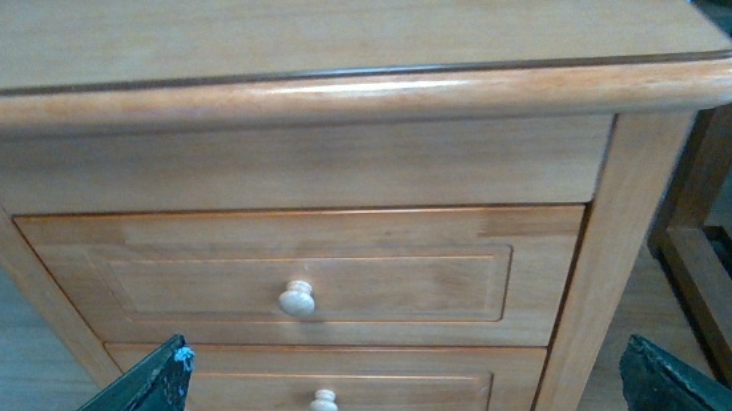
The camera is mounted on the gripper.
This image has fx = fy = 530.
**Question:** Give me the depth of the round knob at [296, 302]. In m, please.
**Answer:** 0.360m.

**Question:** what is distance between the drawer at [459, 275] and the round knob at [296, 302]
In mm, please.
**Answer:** Approximately 112mm.

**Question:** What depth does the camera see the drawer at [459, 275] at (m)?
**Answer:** It's roughly 0.356m from the lens.

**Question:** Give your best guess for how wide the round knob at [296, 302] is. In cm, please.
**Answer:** It's about 2.3cm across.

